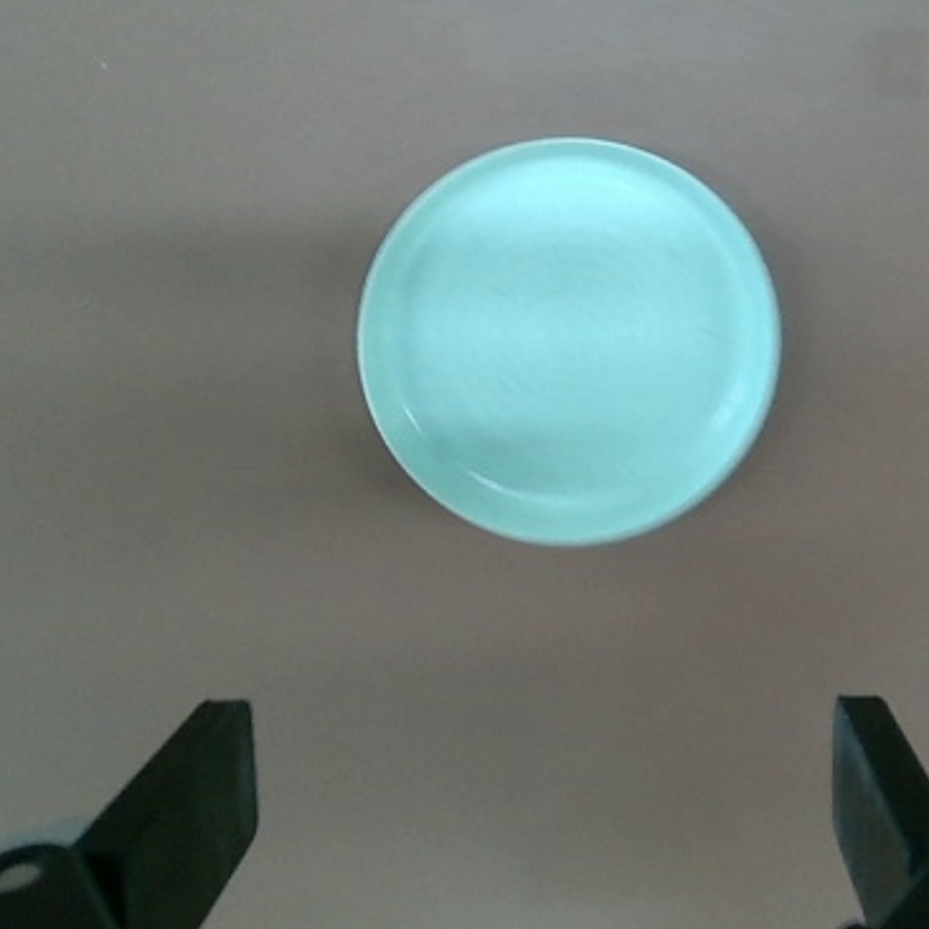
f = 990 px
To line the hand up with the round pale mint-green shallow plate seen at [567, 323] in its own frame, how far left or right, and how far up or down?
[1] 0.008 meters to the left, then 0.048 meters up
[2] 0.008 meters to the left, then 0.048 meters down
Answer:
[1] 0.008 meters to the left, then 0.048 meters up
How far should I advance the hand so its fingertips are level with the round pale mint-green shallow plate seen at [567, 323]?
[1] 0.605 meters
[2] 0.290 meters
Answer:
[2] 0.290 meters
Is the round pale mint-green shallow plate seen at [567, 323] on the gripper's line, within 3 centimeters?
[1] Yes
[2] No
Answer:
[2] No
